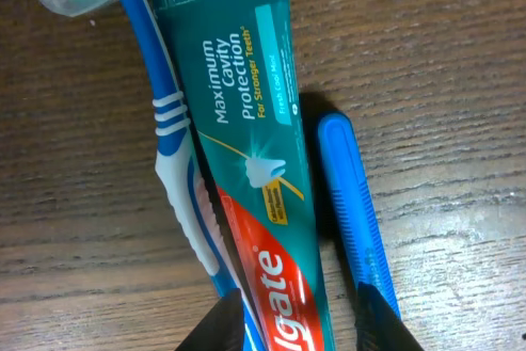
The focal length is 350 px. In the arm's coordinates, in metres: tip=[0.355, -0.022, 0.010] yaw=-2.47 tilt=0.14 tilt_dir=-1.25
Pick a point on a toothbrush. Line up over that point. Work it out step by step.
Toothbrush: at (340, 159)
Where the gripper would land: (285, 300)
Gap right in the image ~ 0.015 m
Gap up in the image ~ 0.039 m
Image right, in the arm's axes = (cos(yaw), sin(yaw)) = (cos(-2.47), sin(-2.47)) = (-0.783, -0.622)
Image up, in the arm's axes = (-sin(yaw), cos(yaw)) = (0.622, -0.783)
Move = gap right * image right + gap up * image up = 0.015 * (-0.783, -0.622) + 0.039 * (0.622, -0.783) = (0.013, -0.040) m
New position = tip + move = (0.355, -0.022) + (0.013, -0.040) = (0.368, -0.062) m
Distance to move = sqrt(0.013**2 + (-0.040)**2) = 0.042 m
Lined up already (within 0.02 m)? 0.042 >= 0.02, so no
